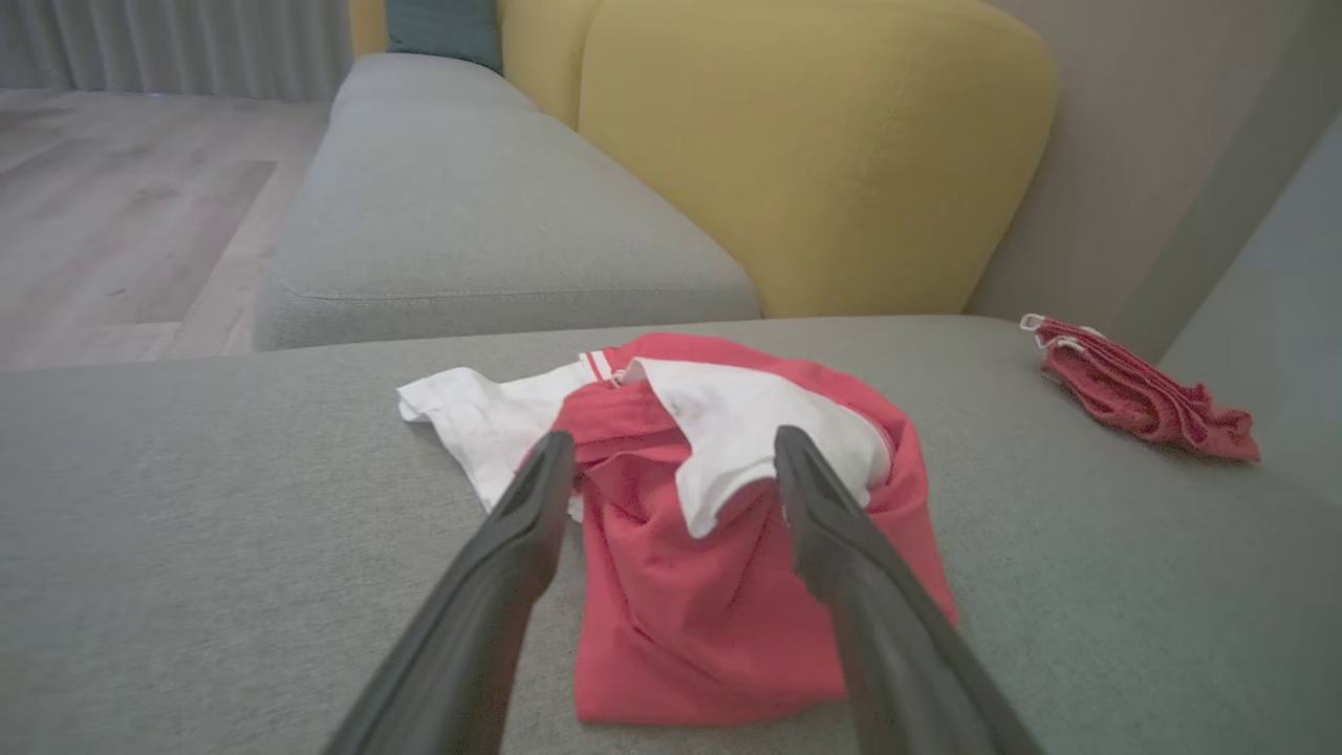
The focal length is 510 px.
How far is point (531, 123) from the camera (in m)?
1.165
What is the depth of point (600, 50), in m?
1.210
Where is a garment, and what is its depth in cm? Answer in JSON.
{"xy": [706, 643], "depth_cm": 15.5}
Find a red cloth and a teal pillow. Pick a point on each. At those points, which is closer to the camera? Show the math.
Red cloth: at (1129, 394), depth ≈ 39.5 cm
Teal pillow: at (435, 27), depth ≈ 204.6 cm
Compare the depths: 39.5 < 204.6
Closer: red cloth
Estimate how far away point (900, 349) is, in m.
0.453
